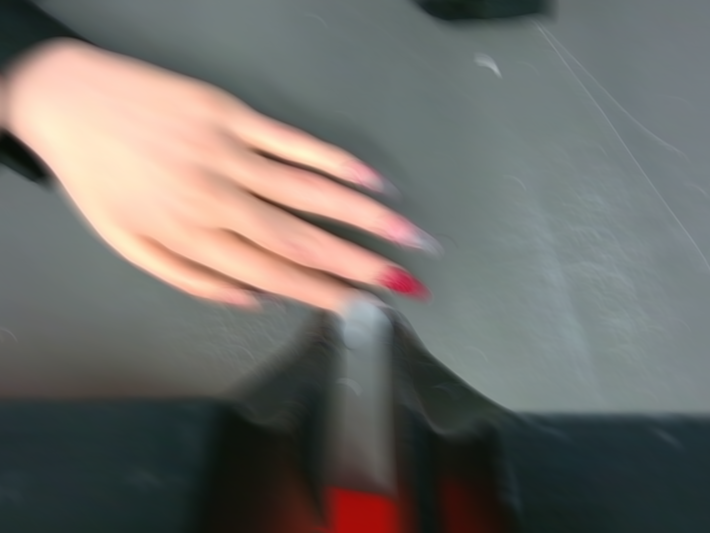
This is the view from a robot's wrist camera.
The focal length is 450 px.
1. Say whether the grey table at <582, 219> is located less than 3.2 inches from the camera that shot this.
No.
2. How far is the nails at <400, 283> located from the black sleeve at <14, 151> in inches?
It comes to 7.0 inches.
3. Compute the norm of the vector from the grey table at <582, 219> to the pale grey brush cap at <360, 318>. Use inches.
Around 5.1 inches.
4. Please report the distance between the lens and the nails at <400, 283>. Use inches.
It's roughly 7.9 inches from the lens.
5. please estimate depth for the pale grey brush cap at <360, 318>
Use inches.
It's roughly 4.9 inches from the lens.
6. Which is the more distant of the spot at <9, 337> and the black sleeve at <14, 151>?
The spot at <9, 337>, it's more distant.
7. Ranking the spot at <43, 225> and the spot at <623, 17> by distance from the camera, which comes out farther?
It's the spot at <43, 225>.
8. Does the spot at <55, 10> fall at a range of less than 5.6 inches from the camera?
No.
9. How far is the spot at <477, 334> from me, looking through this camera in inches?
It's about 8.3 inches away.
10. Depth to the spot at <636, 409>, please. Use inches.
The camera is 8.2 inches from the spot at <636, 409>.
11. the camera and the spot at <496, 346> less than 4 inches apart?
No.
